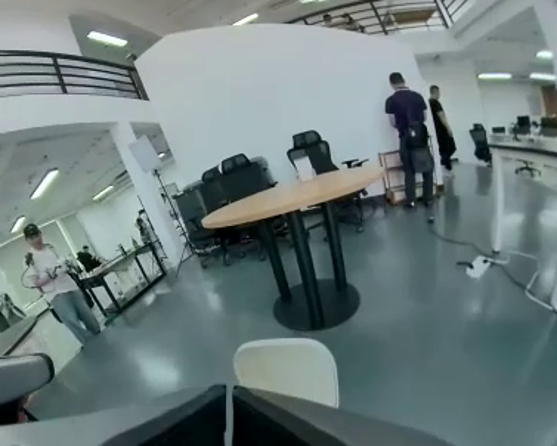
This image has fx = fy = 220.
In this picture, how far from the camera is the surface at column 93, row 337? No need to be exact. Maybe 161 cm.
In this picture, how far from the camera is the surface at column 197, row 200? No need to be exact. Maybe 273 cm.
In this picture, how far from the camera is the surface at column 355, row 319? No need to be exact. Maybe 111 cm.
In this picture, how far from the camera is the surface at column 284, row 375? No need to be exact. Maybe 32 cm.
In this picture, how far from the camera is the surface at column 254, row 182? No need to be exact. Maybe 255 cm.
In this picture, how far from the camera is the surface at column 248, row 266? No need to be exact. Maybe 221 cm.
